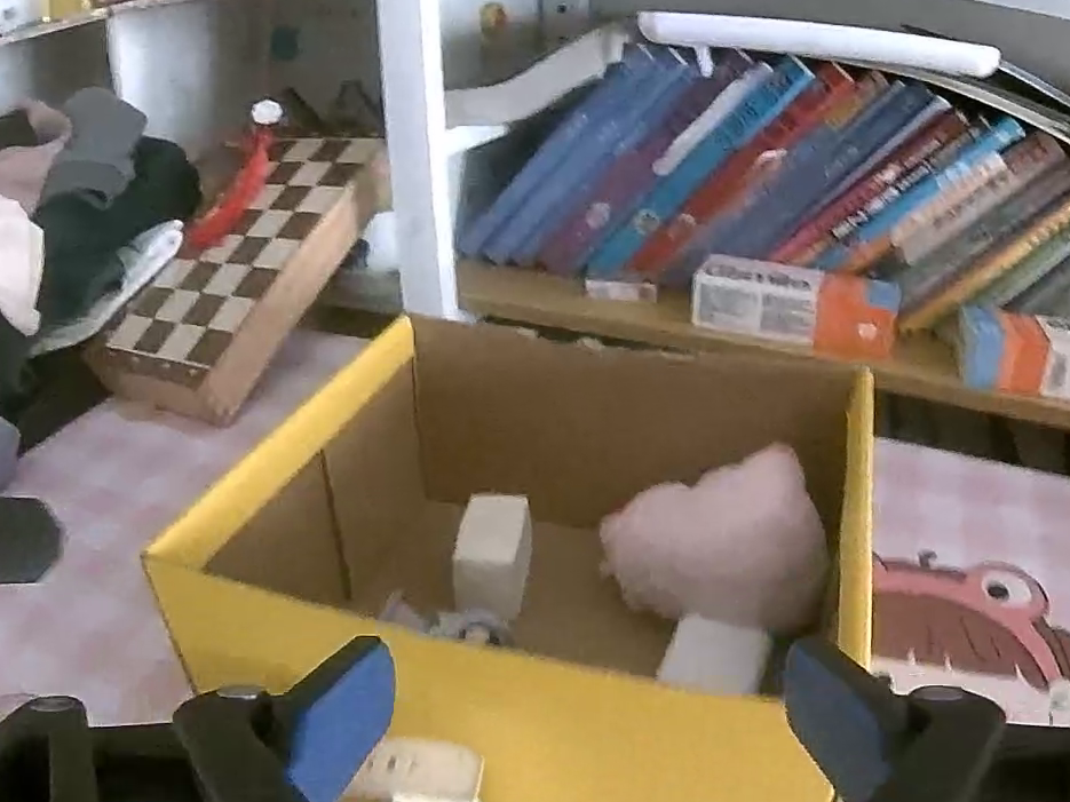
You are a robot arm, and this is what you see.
What depth would a depth sensor at the camera report for the pink plush toy? Answer: 0.367 m
Planning a pinch grasp on the pink plush toy: how wide is it? Answer: 0.069 m
If you measured straight from the cardboard box seen at (660, 784) to the pink plush toy seen at (737, 546) with a ruler, what would you get? Answer: 0.142 m
Measure longest side of the pink plush toy. Answer: 0.097 m
